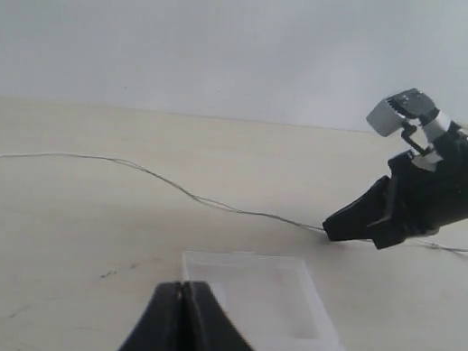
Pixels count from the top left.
What forward advance puts the fingertips level with the case located at (269, 298) (m)? Reply in plain English. Along the gripper's pointing direction, the case located at (269, 298) lies ahead of the fingertips by 0.22 m.
What is the lateral distance, with direction, from the gripper tips to the case located at (269, 298) (m)? Reply in plain English. Laterally, the case located at (269, 298) lies away from the gripper tips by 0.08 m to the right.
